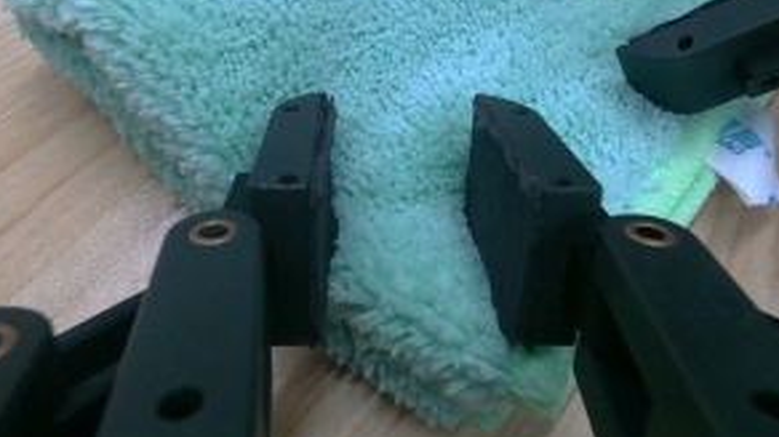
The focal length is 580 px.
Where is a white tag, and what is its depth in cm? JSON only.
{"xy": [750, 155], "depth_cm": 11.9}
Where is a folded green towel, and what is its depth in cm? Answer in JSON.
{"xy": [385, 6], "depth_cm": 10.8}
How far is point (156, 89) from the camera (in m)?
0.09
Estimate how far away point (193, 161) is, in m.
0.09
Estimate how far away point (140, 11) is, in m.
0.09
